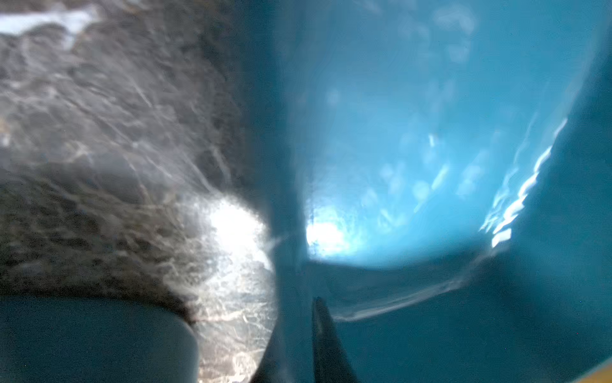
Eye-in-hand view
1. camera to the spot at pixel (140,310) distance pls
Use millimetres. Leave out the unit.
107
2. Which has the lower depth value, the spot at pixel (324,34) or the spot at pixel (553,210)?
spot at pixel (324,34)
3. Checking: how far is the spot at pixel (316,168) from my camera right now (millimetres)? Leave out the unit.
99
